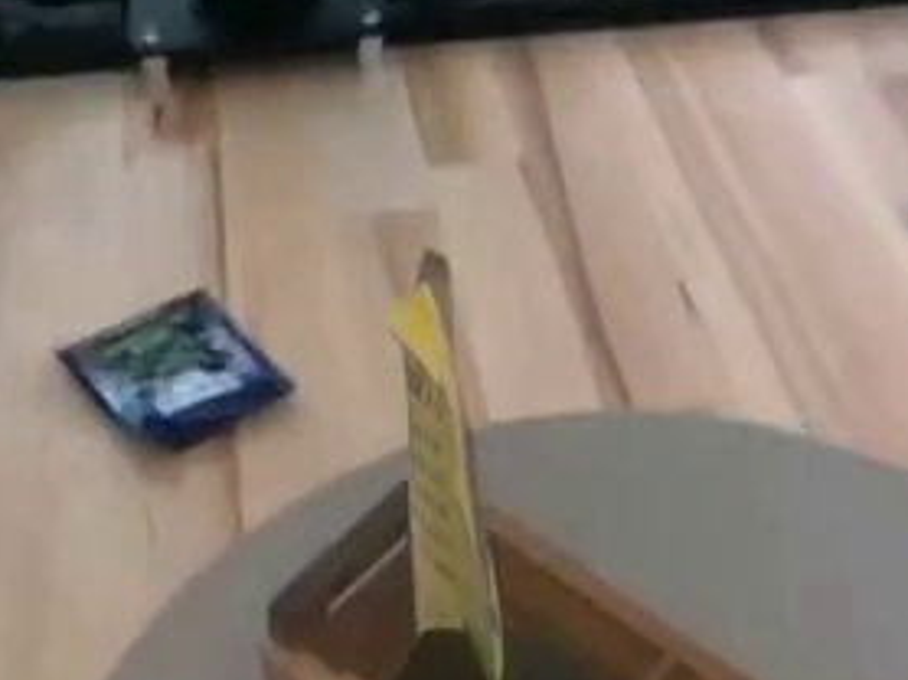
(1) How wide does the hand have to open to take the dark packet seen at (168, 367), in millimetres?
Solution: Around 60mm
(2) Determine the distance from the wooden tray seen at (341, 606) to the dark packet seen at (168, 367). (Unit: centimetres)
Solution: Around 15.3cm
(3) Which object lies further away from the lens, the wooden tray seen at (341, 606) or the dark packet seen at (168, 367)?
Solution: The dark packet
